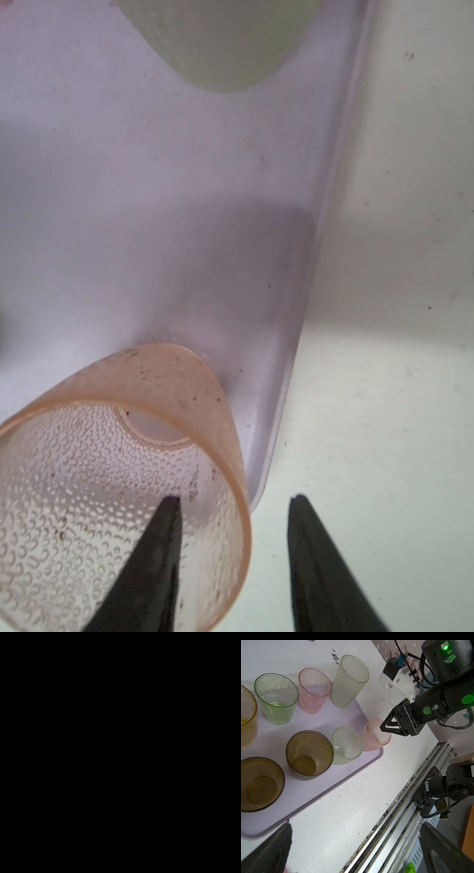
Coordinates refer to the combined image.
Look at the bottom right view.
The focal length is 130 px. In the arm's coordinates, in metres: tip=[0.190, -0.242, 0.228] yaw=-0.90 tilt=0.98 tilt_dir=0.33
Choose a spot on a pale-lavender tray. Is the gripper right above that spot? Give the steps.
Pale-lavender tray: at (295, 793)
Going straight down, the gripper lands at: (306, 823)
Gap right in the image ~ -0.030 m
Gap up in the image ~ 0.052 m
Image right, in the arm's axes = (cos(yaw), sin(yaw)) = (cos(-0.90), sin(-0.90)) = (0.622, -0.783)
Image up, in the arm's axes = (-sin(yaw), cos(yaw)) = (0.783, 0.622)
Move = gap right * image right + gap up * image up = -0.030 * (0.622, -0.783) + 0.052 * (0.783, 0.622) = (0.022, 0.056) m
New position = tip + move = (0.190, -0.242) + (0.022, 0.056) = (0.212, -0.186) m
Distance to move = sqrt(0.022**2 + 0.056**2) = 0.060 m
Lined up (within 0.02 m)? 0.060 >= 0.02, so no
